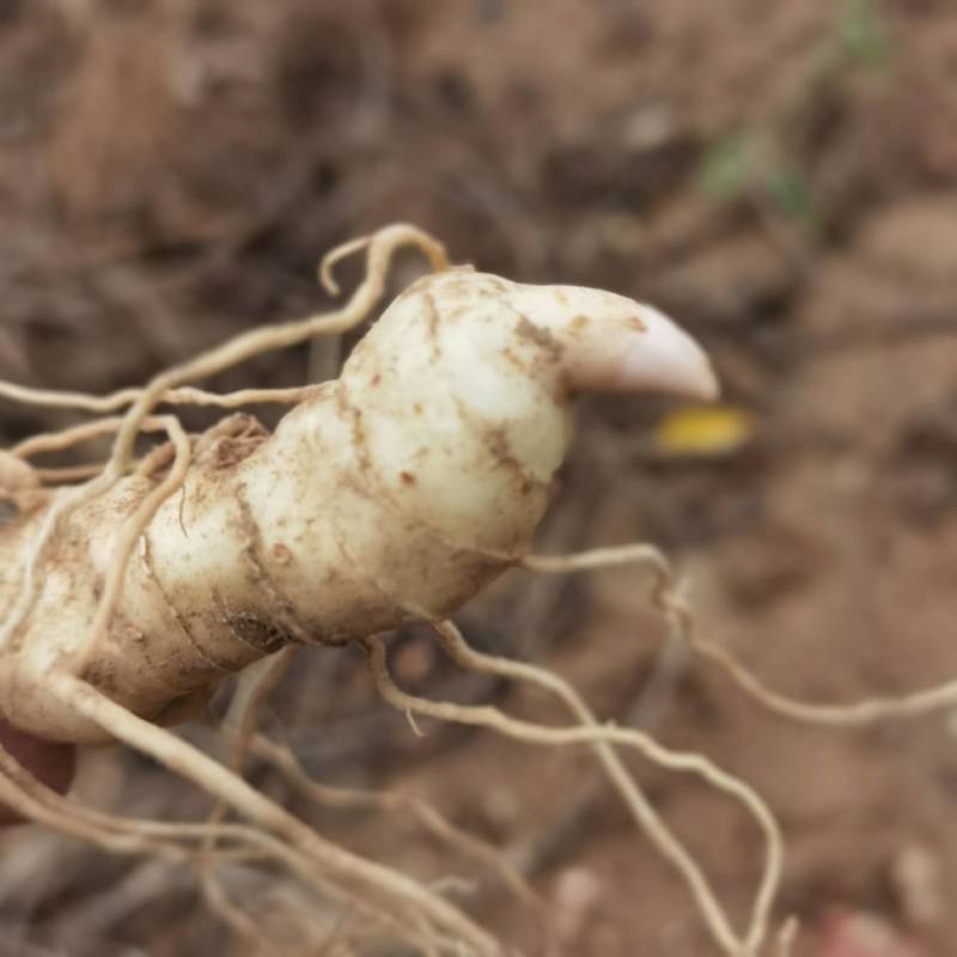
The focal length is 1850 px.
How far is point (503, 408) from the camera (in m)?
0.184
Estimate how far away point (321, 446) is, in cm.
19.3
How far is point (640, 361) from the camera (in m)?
0.184
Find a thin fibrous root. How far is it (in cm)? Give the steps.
Location: (335, 797)
Edges: (225, 723), (541, 902)
Size in the image = sqrt((541 - 225)**2 + (902 - 723)**2) = 363 px
Real size ~ 4.5 cm
Distance from the camera = focal length * real size / size in the image = 1850 * 4.5 / 363 = 22.9 cm
